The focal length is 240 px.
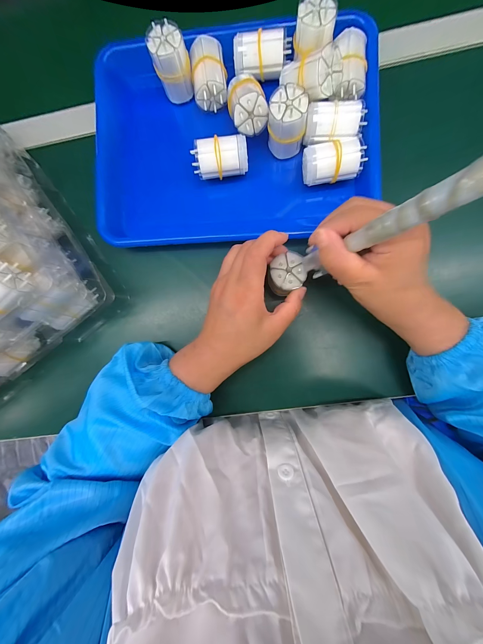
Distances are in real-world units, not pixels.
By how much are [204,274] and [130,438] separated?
0.21 m

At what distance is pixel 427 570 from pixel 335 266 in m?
0.19

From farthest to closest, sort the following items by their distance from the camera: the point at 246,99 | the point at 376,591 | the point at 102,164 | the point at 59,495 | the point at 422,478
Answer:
the point at 102,164, the point at 246,99, the point at 59,495, the point at 422,478, the point at 376,591

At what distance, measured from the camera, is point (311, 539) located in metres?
0.15

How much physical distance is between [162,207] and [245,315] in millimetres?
211

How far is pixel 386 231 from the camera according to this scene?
0.514ft

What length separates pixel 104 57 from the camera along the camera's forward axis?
29.2cm

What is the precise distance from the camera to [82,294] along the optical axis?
11.21 inches

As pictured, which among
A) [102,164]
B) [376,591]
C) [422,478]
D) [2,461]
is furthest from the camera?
[2,461]

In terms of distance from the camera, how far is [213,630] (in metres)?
0.12

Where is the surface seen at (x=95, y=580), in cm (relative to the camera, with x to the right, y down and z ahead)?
(-9.8, 17.4, 16.2)

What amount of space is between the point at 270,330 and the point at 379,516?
0.500ft

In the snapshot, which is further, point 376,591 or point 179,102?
point 179,102

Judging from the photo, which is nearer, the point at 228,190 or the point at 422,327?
the point at 422,327

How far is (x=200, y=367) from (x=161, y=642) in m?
0.17

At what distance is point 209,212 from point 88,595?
1.261 feet

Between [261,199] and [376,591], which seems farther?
[261,199]

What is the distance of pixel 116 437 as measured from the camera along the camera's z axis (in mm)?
241

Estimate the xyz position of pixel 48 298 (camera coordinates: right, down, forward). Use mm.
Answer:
(-203, -25, 253)

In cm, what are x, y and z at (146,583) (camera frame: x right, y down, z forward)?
(-5.4, 14.8, 13.6)

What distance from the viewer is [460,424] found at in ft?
0.79

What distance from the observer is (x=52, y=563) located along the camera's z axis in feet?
0.54

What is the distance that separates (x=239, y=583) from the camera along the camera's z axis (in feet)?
0.45
